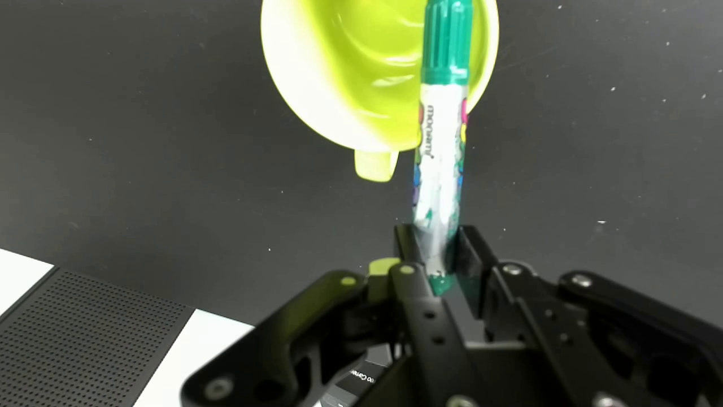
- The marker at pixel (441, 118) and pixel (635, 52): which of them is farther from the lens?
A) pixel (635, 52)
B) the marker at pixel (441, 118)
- A
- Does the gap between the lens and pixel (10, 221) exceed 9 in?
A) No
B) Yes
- B
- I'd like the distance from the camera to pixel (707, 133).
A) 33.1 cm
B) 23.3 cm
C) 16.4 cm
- B
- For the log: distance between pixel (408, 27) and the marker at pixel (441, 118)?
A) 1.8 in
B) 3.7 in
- B
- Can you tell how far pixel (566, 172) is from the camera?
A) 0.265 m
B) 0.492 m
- A
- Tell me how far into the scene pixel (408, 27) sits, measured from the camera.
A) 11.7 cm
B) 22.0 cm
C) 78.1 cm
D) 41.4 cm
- B
